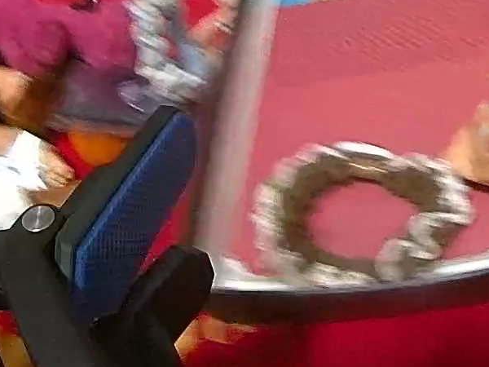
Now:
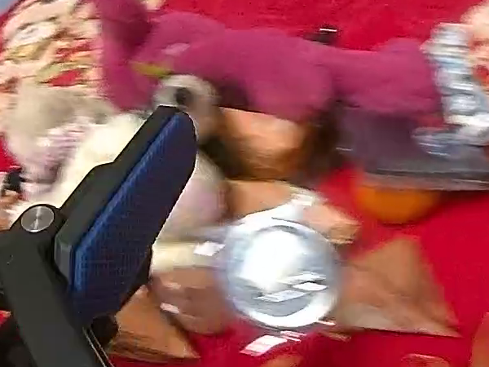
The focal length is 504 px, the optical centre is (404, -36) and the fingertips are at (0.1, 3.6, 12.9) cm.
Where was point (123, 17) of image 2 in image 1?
out of view
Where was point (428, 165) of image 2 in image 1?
[124, 116]
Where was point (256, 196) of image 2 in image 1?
out of view
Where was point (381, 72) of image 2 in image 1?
[96, 29]
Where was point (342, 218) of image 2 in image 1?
[59, 162]
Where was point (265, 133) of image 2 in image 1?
[7, 85]
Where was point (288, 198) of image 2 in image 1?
[16, 143]
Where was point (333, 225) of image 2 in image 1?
[51, 168]
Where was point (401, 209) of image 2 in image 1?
[96, 153]
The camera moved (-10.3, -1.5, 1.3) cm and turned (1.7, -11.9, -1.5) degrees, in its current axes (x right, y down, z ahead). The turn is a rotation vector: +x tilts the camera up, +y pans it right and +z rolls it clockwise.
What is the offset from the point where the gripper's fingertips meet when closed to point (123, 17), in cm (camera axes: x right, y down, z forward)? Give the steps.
In image 1: out of view, so can't triangulate
Depth by eye ≈ 24.4 cm
Right of the camera ≈ -15.4 cm
Down from the camera ≈ 2.9 cm
Offset = (right, down, depth) - fingertips = (-15.4, 2.9, 24.4) - (0.1, 3.6, 12.9) = (-15.5, -0.7, 11.5) cm
If I closed now, would that point be between the fingertips? no
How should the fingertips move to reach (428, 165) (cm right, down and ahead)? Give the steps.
In image 1: (124, 116)
Lens distortion: too large to triangulate
Depth by eye ≈ 20.9 cm
Right of the camera ≈ 1.0 cm
Down from the camera ≈ 8.9 cm
Offset = (right, down, depth) - fingertips = (1.0, 8.9, 20.9) - (0.1, 3.6, 12.9) = (0.9, 5.3, 8.0) cm
If I closed now, would that point be between the fingertips? no
